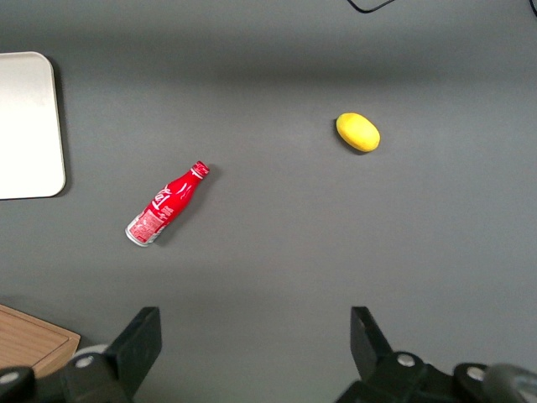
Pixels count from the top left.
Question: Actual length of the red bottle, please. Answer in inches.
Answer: 7.0 in.

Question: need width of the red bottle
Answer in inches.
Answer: 1.9 in.

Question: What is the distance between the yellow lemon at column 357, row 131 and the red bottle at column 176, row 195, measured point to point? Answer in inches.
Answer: 12.3 in.

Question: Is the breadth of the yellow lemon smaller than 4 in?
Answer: Yes.

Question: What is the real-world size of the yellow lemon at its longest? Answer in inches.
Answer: 3.0 in.

